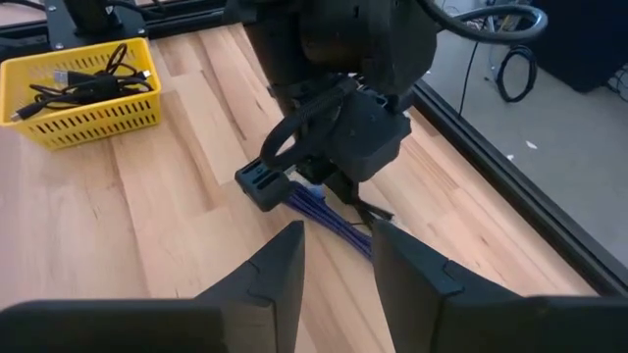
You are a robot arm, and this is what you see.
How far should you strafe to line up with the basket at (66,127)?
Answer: 28 cm to the left
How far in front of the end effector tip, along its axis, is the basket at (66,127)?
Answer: 24 cm
